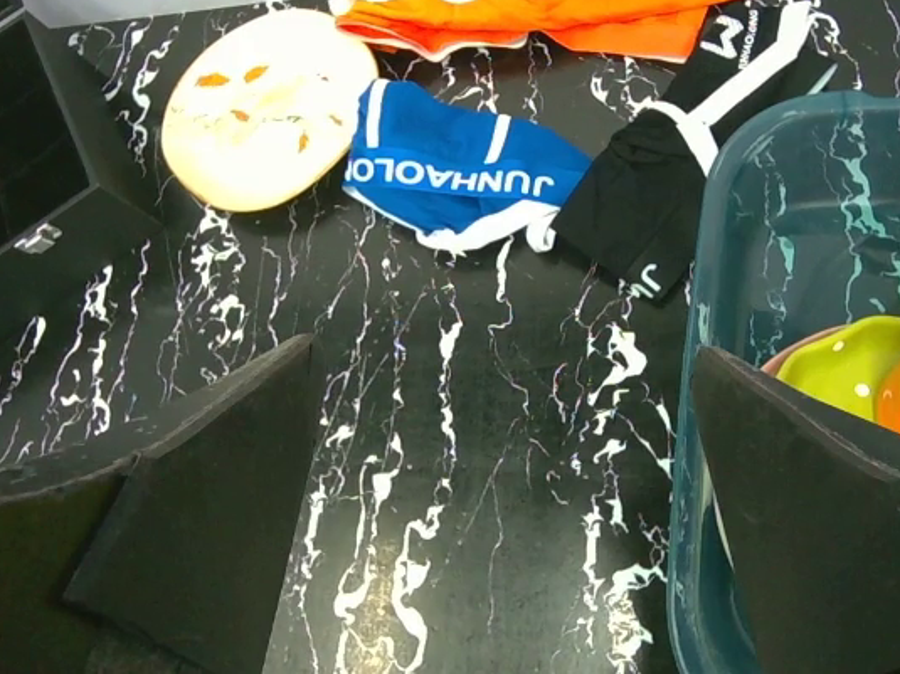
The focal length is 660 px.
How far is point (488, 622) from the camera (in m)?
0.40
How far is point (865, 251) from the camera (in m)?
0.43
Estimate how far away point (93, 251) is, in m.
0.55
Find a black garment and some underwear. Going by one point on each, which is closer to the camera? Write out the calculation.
Black garment: at (630, 215), depth: about 45.3 cm
Underwear: at (623, 2), depth: about 52.7 cm
Depths: 45.3 < 52.7
Closer to the camera: black garment
